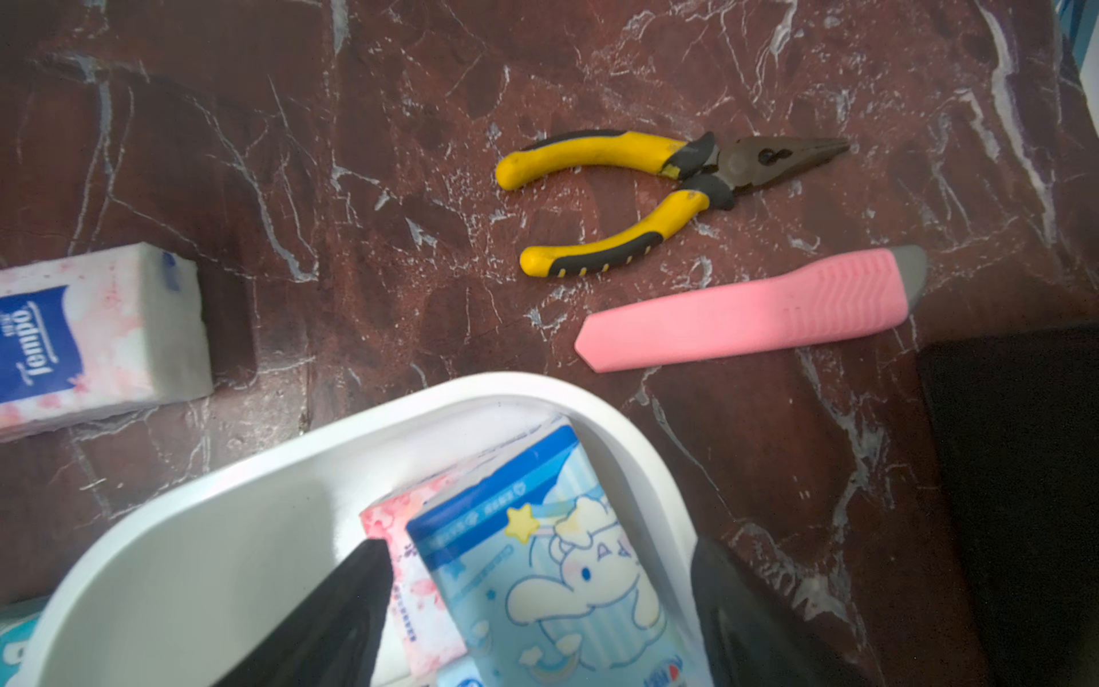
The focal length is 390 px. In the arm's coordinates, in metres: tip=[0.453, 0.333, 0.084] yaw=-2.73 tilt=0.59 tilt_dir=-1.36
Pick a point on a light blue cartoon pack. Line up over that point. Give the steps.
Light blue cartoon pack: pixel (553, 559)
Where the gripper would land: (538, 546)
Error right in the picture: about 0.004 m
Error up in the picture: about -0.004 m
Picture right, in the arm's axes = (cos(yaw), sin(yaw)) = (cos(-2.73), sin(-2.73)) = (-0.916, -0.400)
Picture up, in the arm's axes = (-sin(yaw), cos(yaw)) = (0.400, -0.916)
Move = error right * picture right + error up * picture up = 0.004 * (-0.916, -0.400) + (-0.004) * (0.400, -0.916) = (-0.005, 0.002) m
Target = tip + move = (0.453, 0.333) + (-0.005, 0.002) = (0.448, 0.335) m
Length of the move = sqrt((-0.005)^2 + 0.002^2) = 0.005 m
Lined up before the move (within 0.02 m)? 0.005 < 0.02, so yes
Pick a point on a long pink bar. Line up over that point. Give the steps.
Long pink bar: pixel (750, 310)
Where the gripper would land: (538, 546)
Error right in the picture: about 0.095 m
Error up in the picture: about 0.070 m
Picture right, in the arm's axes = (cos(yaw), sin(yaw)) = (cos(-2.73), sin(-2.73)) = (-0.916, -0.400)
Picture up, in the arm's axes = (-sin(yaw), cos(yaw)) = (0.400, -0.916)
Move = error right * picture right + error up * picture up = 0.095 * (-0.916, -0.400) + 0.070 * (0.400, -0.916) = (-0.059, -0.102) m
Target = tip + move = (0.453, 0.333) + (-0.059, -0.102) = (0.394, 0.231) m
Length of the move = sqrt((-0.059)^2 + (-0.102)^2) = 0.118 m
Lined up before the move (within 0.02 m)? 0.118 >= 0.02, so no
